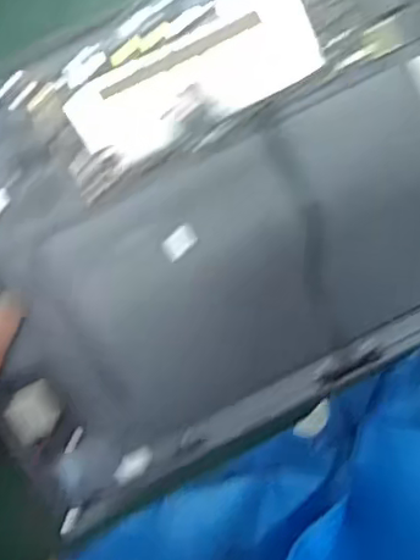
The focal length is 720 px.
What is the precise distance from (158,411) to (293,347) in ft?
0.19

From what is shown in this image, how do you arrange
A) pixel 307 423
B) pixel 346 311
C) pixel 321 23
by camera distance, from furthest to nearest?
pixel 307 423 → pixel 346 311 → pixel 321 23

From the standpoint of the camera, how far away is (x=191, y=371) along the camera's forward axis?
29.0 cm

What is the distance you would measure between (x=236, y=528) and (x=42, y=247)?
0.484ft

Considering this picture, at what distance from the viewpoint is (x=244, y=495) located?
1.091 feet

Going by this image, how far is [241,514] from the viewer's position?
32.6cm

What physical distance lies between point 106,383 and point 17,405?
0.03 m

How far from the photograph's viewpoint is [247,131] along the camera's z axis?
0.26 meters

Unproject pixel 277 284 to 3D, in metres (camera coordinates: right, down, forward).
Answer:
(0.027, 0.001, 0.282)

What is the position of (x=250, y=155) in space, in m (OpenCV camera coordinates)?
(0.016, -0.047, 0.267)

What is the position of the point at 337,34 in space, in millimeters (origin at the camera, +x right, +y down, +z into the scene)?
(47, -90, 252)

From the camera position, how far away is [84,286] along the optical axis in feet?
0.91

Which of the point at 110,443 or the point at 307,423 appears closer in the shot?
the point at 110,443

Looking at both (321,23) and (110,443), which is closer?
(321,23)

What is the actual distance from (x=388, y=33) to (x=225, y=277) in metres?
0.11

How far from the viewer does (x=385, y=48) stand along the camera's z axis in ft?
0.84

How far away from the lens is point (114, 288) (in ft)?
0.92

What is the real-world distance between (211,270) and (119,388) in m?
0.06

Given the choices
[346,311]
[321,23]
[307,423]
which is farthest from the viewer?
[307,423]

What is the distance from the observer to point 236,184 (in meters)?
0.27

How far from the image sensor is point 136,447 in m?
0.30

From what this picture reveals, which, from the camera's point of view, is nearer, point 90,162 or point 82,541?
point 90,162

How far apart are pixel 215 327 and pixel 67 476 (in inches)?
3.24
